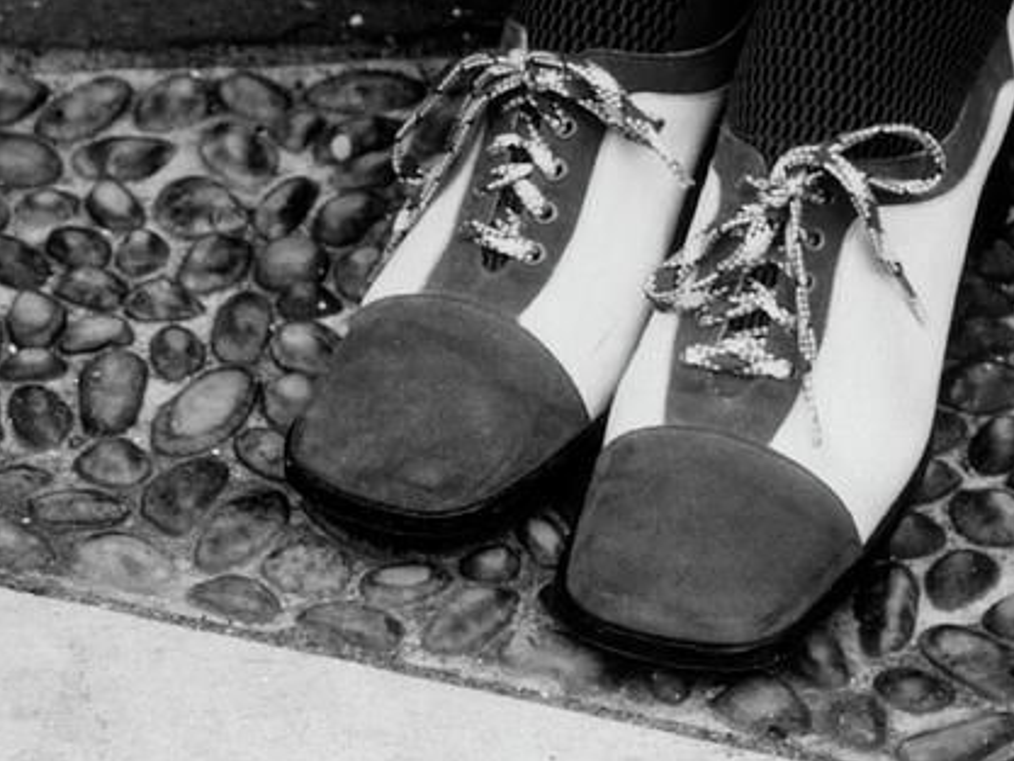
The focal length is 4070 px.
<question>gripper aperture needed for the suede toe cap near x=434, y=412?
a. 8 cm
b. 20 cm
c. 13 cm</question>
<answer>a</answer>
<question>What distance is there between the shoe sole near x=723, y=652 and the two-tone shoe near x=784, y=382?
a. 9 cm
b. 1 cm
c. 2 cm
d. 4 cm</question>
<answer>a</answer>
